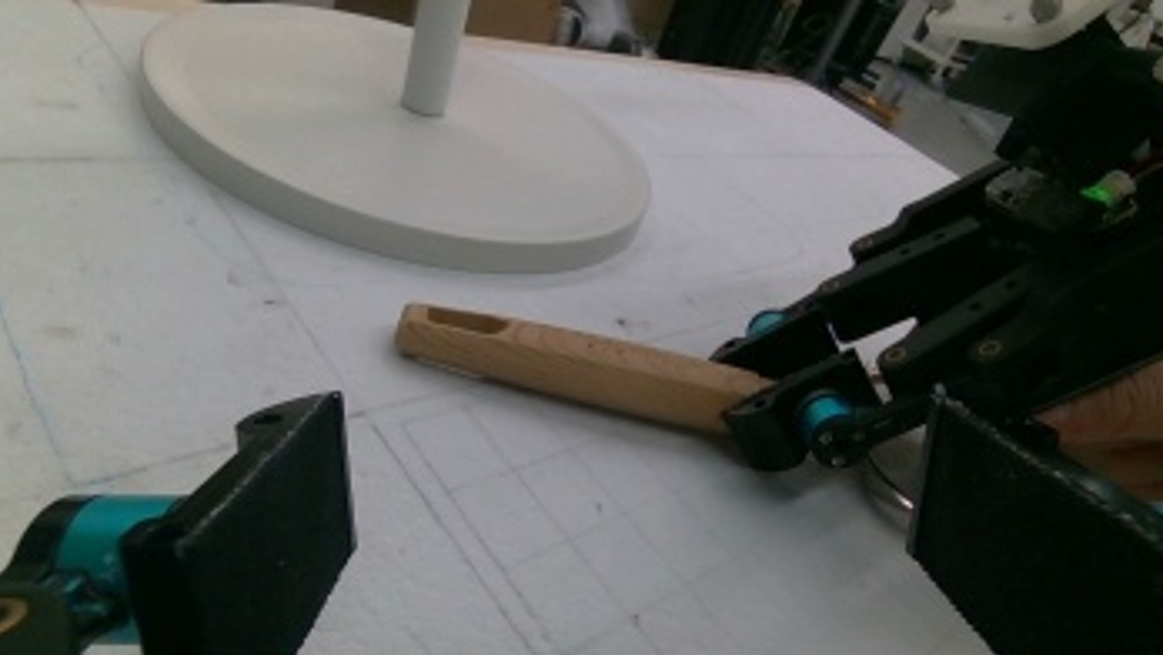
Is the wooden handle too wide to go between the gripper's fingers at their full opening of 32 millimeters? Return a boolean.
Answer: False
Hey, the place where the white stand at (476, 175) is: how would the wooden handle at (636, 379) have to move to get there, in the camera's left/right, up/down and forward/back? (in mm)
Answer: 55 millimeters to the left, then 81 millimeters up, then 70 millimeters forward.
